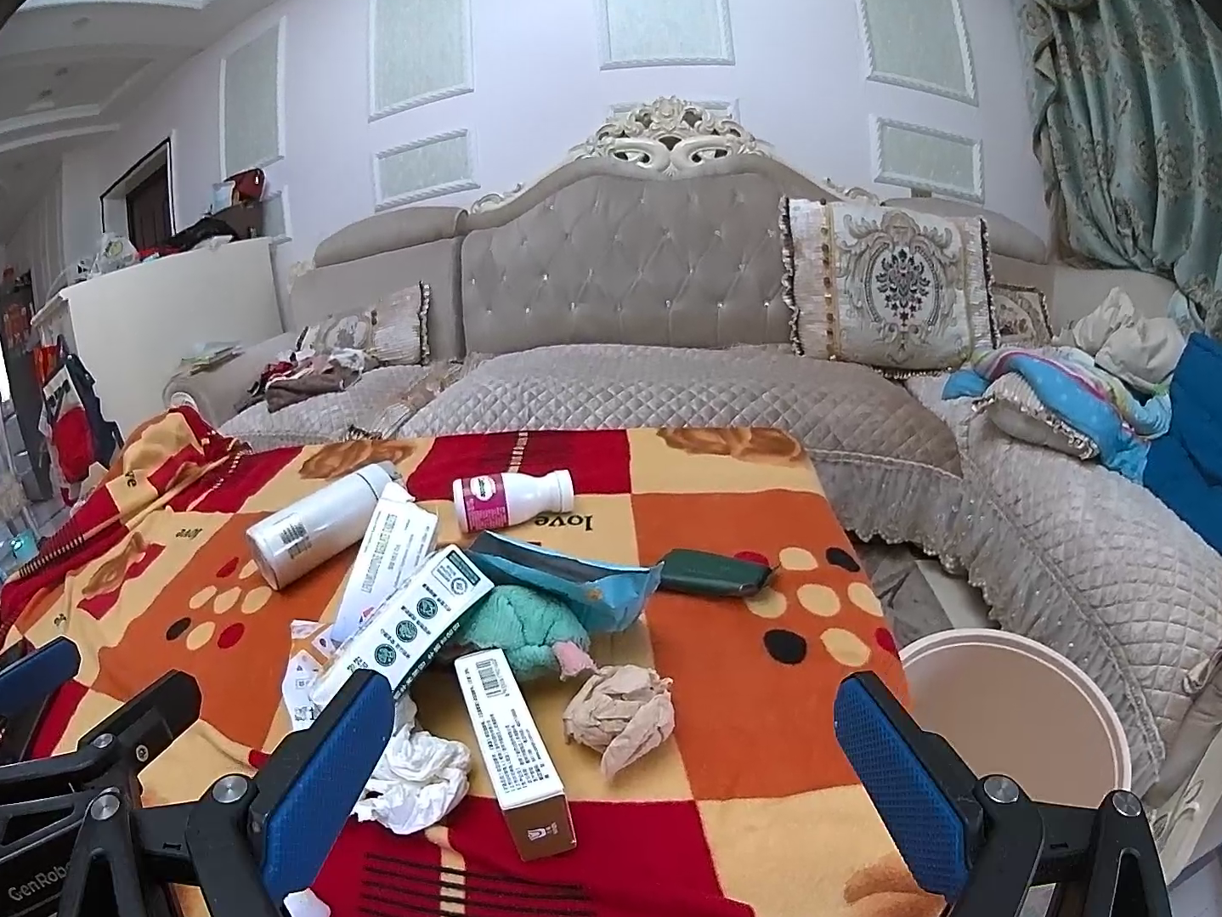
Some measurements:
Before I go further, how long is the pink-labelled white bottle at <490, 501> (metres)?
Estimated 0.108 meters.

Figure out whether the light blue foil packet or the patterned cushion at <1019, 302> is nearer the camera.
It looks like the light blue foil packet is nearer.

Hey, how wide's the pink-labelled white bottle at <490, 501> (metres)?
Around 0.046 meters, I'd say.

